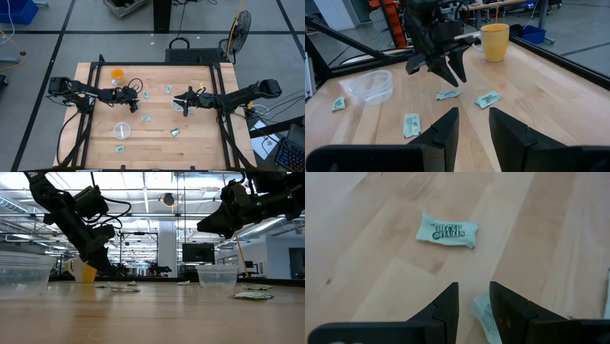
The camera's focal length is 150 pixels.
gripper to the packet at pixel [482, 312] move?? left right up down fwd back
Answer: It's 1.0 centimeters to the right, 2.9 centimeters down and 0.8 centimeters forward.
